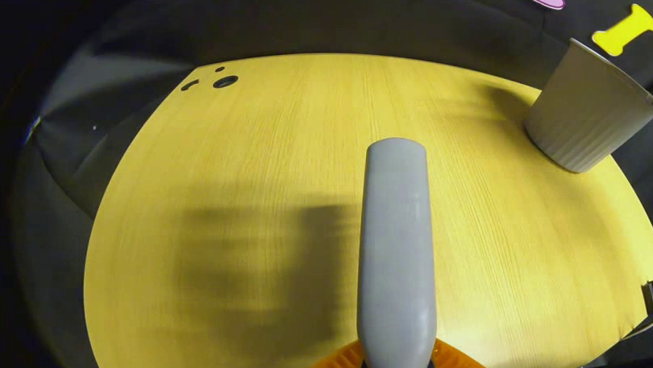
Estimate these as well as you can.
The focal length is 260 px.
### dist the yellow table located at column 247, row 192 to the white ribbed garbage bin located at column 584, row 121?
52.7 centimetres

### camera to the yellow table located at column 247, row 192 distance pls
31.3 centimetres

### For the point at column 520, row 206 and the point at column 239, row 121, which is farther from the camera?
The point at column 239, row 121

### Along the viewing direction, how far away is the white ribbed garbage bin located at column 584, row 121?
25.2 centimetres

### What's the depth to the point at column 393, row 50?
53.5 centimetres

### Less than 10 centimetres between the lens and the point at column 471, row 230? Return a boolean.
False

